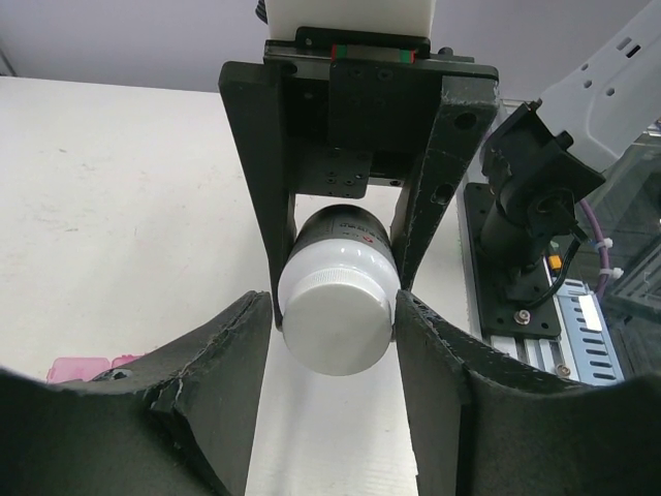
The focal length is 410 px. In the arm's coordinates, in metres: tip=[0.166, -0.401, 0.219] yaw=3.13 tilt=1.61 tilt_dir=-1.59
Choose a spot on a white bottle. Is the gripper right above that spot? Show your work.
White bottle: pixel (338, 286)
Where the gripper would land: (331, 301)
Error right in the image ≈ 0.002 m
Error up in the image ≈ -0.004 m
Image right, in the arm's axes = (cos(yaw), sin(yaw)) = (cos(3.13), sin(3.13)) = (-1.000, 0.012)
Image up, in the arm's axes = (-sin(yaw), cos(yaw)) = (-0.012, -1.000)
Move = error right · image right + error up · image up = 0.002 · (-1.000, 0.012) + (-0.004) · (-0.012, -1.000) = (-0.002, 0.004) m
New position = tip + move = (0.166, -0.401) + (-0.002, 0.004) = (0.164, -0.397) m
Length of the move = √((-0.002)² + 0.004²) = 0.004 m
Lined up (within 0.02 m)? 0.004 < 0.02, so yes
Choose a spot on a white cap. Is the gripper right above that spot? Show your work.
White cap: pixel (336, 322)
Where the gripper would land: (331, 301)
Error right in the image ≈ 0.002 m
Error up in the image ≈ -0.010 m
Image right, in the arm's axes = (cos(yaw), sin(yaw)) = (cos(3.13), sin(3.13)) = (-1.000, 0.012)
Image up, in the arm's axes = (-sin(yaw), cos(yaw)) = (-0.012, -1.000)
Move = error right · image right + error up · image up = 0.002 · (-1.000, 0.012) + (-0.010) · (-0.012, -1.000) = (-0.002, 0.010) m
New position = tip + move = (0.166, -0.401) + (-0.002, 0.010) = (0.164, -0.391) m
Length of the move = √((-0.002)² + 0.010²) = 0.010 m
Lined up (within 0.02 m)? 0.010 < 0.02, so yes
